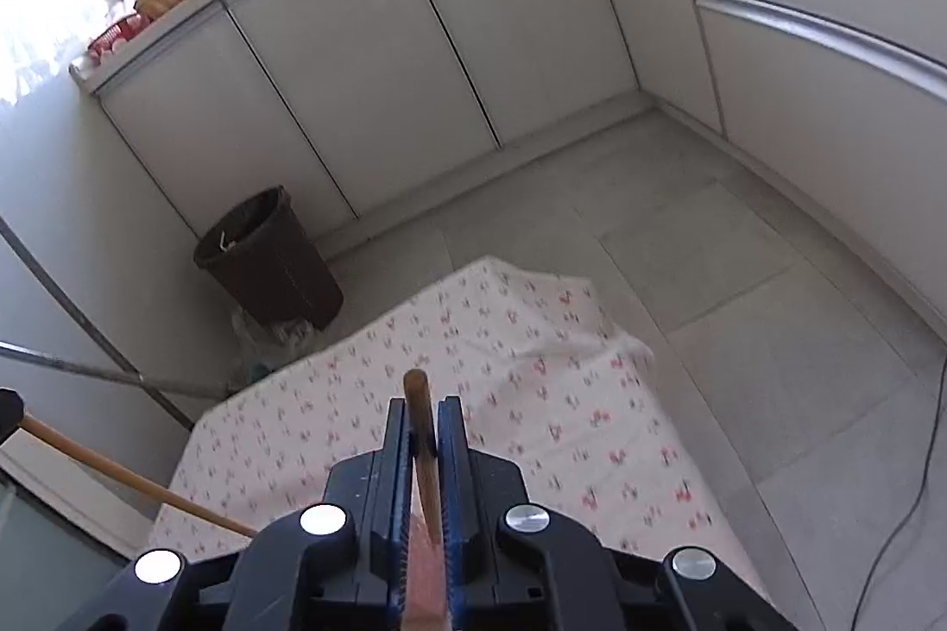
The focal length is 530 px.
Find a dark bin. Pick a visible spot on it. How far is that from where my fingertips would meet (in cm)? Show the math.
Where the fingertips would meet: pixel (429, 433), depth ≈ 12.9 cm
Dark bin: pixel (259, 251), depth ≈ 103.8 cm
Ahead = object depth − fingertip depth = 103.8 − 12.9 = 90.9 cm
Right of the fingertips ≈ -33.5 cm
Down from the fingertips ≈ -10.8 cm
Straight-line distance = √(ahead² + right² + down²) = √(90.9² + (-33.5)² + (-10.8)²) = 97.5 cm
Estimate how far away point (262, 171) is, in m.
1.225
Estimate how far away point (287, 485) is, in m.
0.524
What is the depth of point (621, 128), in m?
1.261
